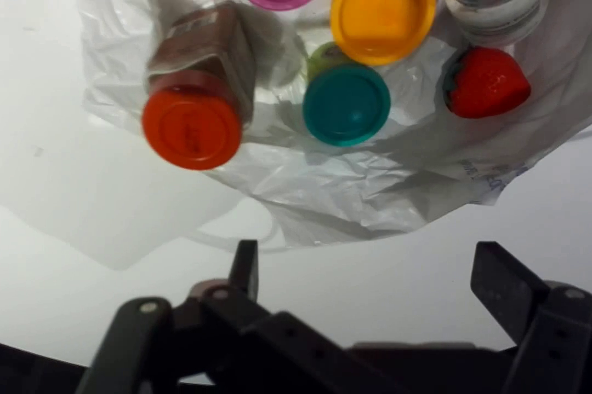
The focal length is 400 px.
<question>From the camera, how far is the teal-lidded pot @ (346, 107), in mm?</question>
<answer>219 mm</answer>
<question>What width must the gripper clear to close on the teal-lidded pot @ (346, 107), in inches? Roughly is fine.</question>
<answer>2 in</answer>
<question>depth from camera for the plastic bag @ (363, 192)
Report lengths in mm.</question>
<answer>229 mm</answer>
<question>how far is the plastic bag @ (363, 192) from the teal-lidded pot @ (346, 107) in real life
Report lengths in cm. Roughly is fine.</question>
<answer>5 cm</answer>
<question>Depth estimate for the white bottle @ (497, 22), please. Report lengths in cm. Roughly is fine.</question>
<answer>21 cm</answer>
